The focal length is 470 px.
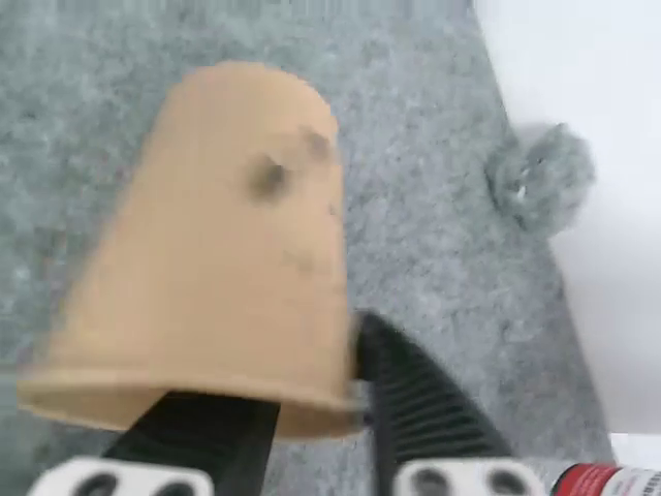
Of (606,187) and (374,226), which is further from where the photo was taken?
(606,187)

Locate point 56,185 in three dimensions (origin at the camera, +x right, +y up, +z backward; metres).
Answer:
(-0.074, 0.016, -0.130)

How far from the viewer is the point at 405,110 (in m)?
0.236

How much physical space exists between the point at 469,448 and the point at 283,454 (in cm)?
8.4

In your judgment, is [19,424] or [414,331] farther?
[414,331]

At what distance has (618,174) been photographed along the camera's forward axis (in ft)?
0.842

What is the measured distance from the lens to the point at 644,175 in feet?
0.814

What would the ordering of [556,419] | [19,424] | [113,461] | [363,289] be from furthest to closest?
[556,419], [363,289], [19,424], [113,461]

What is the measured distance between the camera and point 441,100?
25.6 centimetres

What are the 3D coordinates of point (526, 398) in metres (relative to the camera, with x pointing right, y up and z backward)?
(0.099, -0.077, -0.233)

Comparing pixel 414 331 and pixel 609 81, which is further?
pixel 609 81

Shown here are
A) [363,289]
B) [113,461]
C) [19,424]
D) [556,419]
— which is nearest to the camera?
[113,461]

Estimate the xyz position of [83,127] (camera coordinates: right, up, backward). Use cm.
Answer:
(-7.1, 3.4, -13.7)

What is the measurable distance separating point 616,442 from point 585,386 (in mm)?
43

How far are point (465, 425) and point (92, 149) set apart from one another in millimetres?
123

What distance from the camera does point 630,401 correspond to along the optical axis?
0.891ft

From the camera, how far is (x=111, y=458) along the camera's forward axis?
0.078 metres

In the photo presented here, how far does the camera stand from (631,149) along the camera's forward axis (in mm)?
249

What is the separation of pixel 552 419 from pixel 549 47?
0.207 metres

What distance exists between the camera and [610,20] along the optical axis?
248 millimetres

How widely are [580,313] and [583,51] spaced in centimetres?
14.9

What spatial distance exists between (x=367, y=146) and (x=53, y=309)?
142 mm

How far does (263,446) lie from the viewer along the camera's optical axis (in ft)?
0.323
